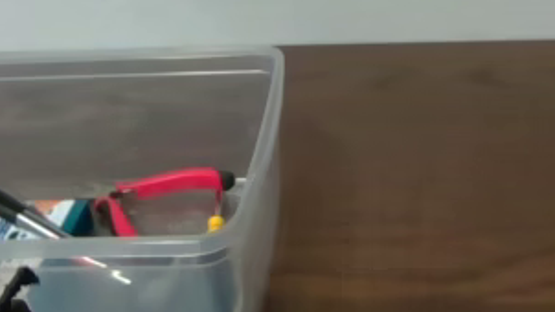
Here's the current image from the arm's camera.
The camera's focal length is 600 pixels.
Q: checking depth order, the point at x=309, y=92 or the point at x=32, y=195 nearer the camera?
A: The point at x=32, y=195 is closer to the camera.
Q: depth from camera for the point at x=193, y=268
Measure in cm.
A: Roughly 24.6 cm.
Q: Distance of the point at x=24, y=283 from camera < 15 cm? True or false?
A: false
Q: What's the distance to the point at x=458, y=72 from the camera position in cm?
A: Maybe 53.6 cm.
